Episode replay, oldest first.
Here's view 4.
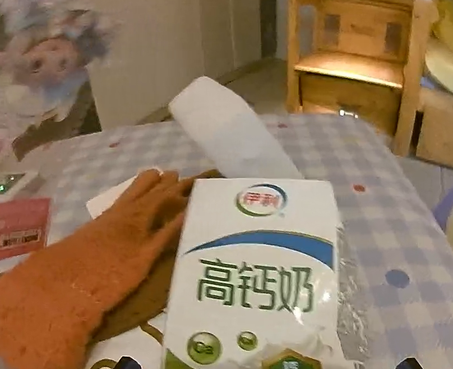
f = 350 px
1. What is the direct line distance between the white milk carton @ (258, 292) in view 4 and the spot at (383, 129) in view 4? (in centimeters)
137.1 cm
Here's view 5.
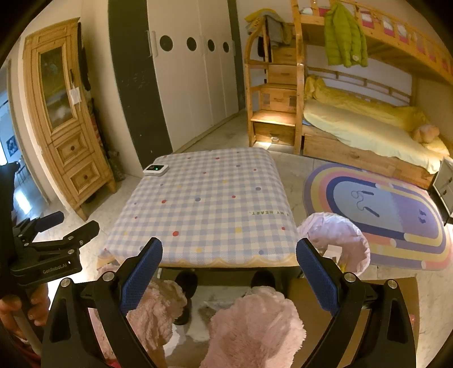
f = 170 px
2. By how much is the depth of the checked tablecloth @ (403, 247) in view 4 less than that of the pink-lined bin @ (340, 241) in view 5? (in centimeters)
34.8 cm
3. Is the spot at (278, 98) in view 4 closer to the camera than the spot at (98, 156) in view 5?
nope
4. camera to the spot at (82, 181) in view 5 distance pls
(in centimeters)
96.1 cm
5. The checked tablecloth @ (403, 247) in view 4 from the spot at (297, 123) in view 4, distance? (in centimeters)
21.2 cm
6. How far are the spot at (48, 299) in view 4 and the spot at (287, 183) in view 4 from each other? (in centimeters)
12.9 cm
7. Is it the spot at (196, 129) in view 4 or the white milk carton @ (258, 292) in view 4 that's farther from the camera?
the spot at (196, 129) in view 4
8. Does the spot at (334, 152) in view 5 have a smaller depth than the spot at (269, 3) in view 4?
yep
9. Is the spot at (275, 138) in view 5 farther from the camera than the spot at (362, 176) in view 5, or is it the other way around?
the spot at (275, 138) in view 5
